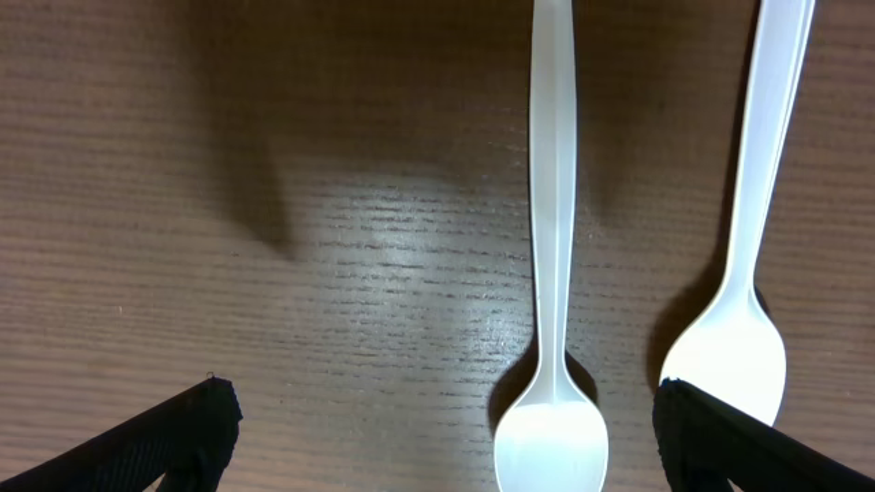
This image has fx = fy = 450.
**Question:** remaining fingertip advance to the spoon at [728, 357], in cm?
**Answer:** Close to 3.5 centimeters.

